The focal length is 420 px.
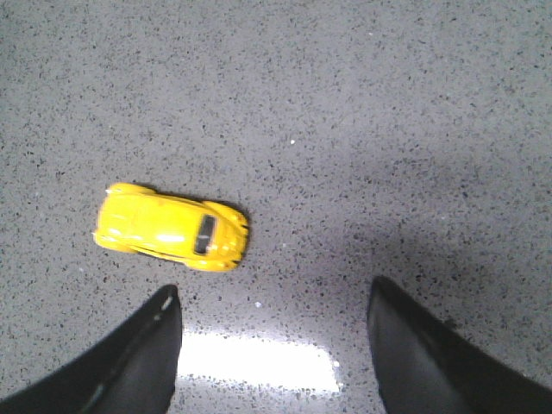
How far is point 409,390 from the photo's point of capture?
0.09 meters

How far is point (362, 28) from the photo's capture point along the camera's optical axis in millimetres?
318

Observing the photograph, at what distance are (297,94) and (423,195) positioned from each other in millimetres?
115

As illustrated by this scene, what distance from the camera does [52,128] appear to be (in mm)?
338

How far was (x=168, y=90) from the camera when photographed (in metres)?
0.33

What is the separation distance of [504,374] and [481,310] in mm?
222

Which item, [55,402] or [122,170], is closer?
[55,402]

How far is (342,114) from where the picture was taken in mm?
306

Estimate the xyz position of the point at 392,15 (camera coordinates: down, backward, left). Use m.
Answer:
(-0.134, -0.316, -0.088)

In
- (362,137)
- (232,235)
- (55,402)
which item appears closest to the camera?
(55,402)

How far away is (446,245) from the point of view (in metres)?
0.28

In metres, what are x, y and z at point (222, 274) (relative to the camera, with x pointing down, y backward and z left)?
(0.054, -0.298, 0.035)

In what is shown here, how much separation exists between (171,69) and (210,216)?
132 mm

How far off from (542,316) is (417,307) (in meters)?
0.22

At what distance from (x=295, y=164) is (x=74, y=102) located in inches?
7.27

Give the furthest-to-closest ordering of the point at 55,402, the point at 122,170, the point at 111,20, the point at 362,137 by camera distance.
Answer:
the point at 111,20
the point at 122,170
the point at 362,137
the point at 55,402

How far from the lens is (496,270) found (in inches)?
10.69

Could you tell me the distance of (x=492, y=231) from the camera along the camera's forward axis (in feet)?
0.91

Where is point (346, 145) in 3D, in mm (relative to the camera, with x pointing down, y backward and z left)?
(-37, -301, -52)

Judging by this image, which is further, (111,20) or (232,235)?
(111,20)

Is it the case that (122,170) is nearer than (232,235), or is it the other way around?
(232,235)

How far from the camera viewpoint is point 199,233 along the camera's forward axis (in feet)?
0.89

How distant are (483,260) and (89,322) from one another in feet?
0.89
